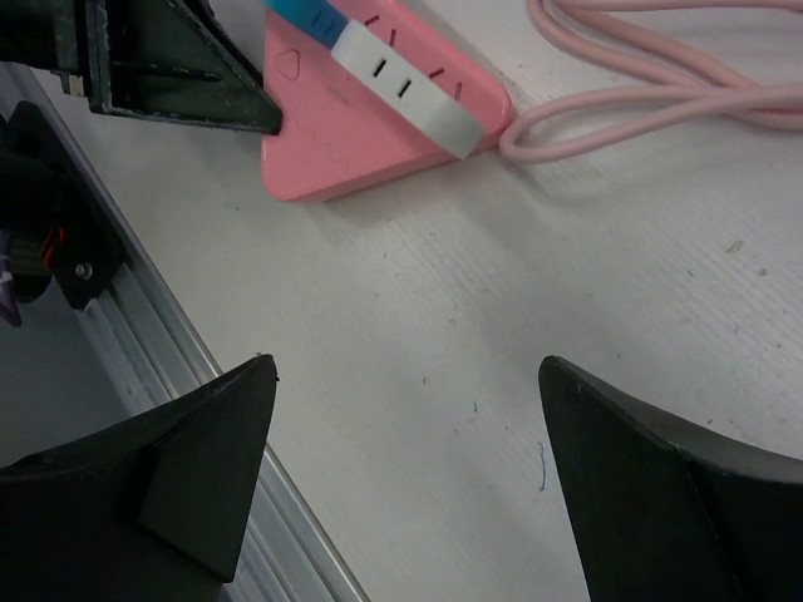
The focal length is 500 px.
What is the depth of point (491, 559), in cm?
25.5
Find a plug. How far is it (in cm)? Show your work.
Position in the image: (360, 53)
Edges: (340, 35), (475, 146)
Apparent size = sqrt((475 - 340)^2 + (146 - 35)^2) = 175 px
Actual size ≈ 6.9 cm
Depth = focal length * actual size / apparent size = 500 * 6.9 / 175 = 19.7 cm
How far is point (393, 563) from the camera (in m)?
0.279
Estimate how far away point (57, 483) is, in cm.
5.9
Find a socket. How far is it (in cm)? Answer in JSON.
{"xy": [344, 143], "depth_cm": 24.8}
